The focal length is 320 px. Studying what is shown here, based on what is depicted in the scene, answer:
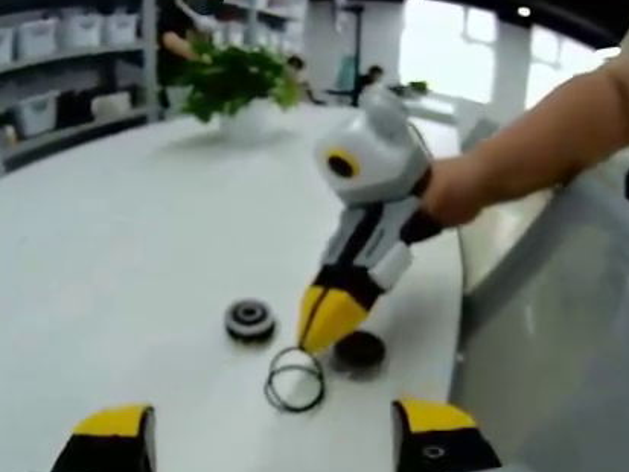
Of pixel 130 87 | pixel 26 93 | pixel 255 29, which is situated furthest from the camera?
pixel 255 29

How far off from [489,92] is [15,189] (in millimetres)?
5408

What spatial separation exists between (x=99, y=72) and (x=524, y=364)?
3116 mm

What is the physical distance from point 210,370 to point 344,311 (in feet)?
0.377

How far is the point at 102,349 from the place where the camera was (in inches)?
8.77

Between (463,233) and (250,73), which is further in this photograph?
(250,73)

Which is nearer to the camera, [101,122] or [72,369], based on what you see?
[72,369]

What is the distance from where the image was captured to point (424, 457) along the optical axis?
0.067 meters

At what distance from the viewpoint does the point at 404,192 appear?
22.9 centimetres

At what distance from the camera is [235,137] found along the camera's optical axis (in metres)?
0.861

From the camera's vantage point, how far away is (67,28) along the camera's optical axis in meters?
1.285

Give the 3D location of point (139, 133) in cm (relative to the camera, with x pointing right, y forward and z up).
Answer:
(-61.6, 100.3, 38.4)

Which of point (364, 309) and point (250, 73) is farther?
point (250, 73)

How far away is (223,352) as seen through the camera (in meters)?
0.244

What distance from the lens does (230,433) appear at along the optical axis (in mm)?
182

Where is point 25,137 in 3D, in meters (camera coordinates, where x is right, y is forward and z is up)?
(-1.885, 1.442, 0.716)

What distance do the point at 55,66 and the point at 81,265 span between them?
2540mm

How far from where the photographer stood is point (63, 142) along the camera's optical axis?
6.308 ft

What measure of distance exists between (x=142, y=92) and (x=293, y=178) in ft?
8.519

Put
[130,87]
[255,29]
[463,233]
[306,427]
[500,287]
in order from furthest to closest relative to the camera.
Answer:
1. [255,29]
2. [130,87]
3. [463,233]
4. [500,287]
5. [306,427]

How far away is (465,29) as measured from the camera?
3.864m

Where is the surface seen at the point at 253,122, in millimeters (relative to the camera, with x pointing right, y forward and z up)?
(-160, 843, 314)

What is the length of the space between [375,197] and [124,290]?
0.866ft
